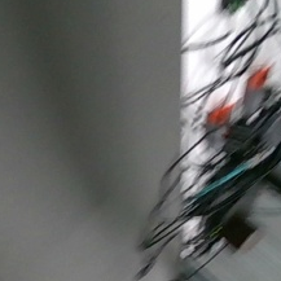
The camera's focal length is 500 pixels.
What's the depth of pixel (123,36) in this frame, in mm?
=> Approximately 544 mm
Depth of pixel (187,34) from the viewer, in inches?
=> Approximately 25.7 in
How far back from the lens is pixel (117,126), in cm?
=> Approximately 64.8 cm
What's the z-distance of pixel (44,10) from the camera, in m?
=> Approximately 0.432 m
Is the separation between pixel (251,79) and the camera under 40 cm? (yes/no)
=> No
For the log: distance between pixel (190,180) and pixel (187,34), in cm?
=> Approximately 41.5 cm
